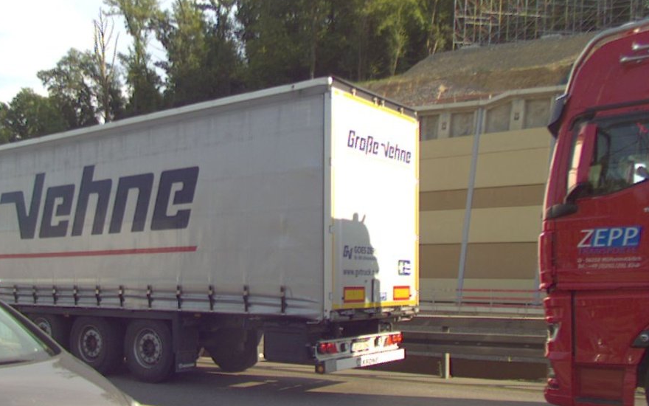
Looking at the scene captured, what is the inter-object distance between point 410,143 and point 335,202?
2.28 metres

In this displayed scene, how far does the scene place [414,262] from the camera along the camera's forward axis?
1110 cm

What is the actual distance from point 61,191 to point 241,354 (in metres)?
4.00

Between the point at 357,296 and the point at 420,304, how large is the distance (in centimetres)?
189

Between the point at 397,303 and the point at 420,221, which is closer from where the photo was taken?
the point at 397,303

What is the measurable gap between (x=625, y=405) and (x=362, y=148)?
4.26m

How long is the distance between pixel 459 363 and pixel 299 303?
169 inches

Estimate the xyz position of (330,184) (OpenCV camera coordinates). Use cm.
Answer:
(5, -21, 922)

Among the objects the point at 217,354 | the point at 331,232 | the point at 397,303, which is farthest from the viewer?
the point at 217,354

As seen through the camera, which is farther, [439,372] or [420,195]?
[439,372]

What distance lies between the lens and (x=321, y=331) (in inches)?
379

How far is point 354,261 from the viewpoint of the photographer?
9.48 metres

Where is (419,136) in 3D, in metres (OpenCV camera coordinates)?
(1.33, -0.92, 11.45)

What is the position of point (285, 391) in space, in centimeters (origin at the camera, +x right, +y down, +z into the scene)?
(-51, 249, 996)

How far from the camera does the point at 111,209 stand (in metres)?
11.2

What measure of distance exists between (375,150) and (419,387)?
345cm

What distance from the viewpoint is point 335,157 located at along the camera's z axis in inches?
364

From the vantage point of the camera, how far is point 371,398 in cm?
978

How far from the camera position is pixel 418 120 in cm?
1141

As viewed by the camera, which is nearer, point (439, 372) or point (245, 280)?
point (245, 280)

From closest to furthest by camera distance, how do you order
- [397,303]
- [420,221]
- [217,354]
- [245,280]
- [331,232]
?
[331,232]
[245,280]
[397,303]
[420,221]
[217,354]

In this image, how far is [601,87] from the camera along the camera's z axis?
767 cm

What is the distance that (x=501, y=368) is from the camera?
12.3 metres
